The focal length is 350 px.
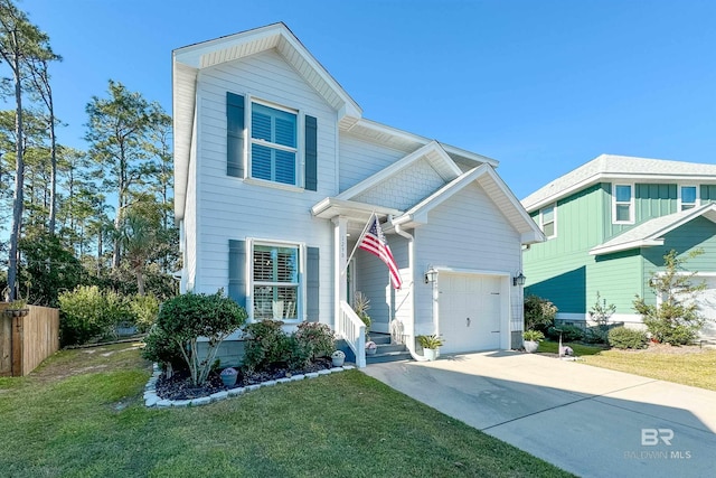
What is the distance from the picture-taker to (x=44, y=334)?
9.65 meters

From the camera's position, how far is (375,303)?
10.1m

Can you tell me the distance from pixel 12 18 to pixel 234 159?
1973 centimetres

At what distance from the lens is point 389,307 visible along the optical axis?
9.39 m

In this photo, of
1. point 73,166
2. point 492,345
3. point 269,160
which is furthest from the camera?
point 73,166

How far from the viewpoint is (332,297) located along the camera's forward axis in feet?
28.3

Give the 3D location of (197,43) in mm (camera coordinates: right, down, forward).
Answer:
(-3450, -4207, 7422)

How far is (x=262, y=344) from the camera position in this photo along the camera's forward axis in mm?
6977

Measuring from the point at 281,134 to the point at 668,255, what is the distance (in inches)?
530

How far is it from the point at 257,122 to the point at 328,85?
6.97ft

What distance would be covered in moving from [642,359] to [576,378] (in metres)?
4.12

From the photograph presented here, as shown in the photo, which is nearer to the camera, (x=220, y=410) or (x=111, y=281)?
(x=220, y=410)

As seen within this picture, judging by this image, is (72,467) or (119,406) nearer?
(72,467)

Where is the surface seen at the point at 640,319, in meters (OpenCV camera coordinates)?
(10.00, 2.85, 12.23)

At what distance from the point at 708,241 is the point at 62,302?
76.3ft

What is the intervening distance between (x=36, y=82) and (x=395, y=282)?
24936 millimetres

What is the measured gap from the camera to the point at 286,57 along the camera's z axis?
348 inches

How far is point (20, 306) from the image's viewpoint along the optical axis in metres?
7.92

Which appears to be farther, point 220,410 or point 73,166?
point 73,166

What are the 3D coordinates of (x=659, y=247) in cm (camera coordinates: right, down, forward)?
(1080, 32, 1237)

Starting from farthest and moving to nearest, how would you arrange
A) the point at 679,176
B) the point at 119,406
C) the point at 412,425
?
the point at 679,176
the point at 119,406
the point at 412,425

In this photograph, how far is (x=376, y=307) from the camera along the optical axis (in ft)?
32.8

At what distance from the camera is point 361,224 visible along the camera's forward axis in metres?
9.57
